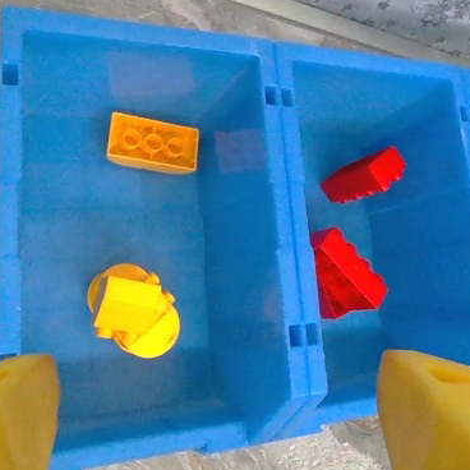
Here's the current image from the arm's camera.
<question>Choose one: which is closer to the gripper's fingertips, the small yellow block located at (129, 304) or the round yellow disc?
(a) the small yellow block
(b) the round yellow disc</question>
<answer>a</answer>
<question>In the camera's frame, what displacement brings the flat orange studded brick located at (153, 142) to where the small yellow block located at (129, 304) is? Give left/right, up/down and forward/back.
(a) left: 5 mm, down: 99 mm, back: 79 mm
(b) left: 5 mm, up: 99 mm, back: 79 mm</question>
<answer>a</answer>
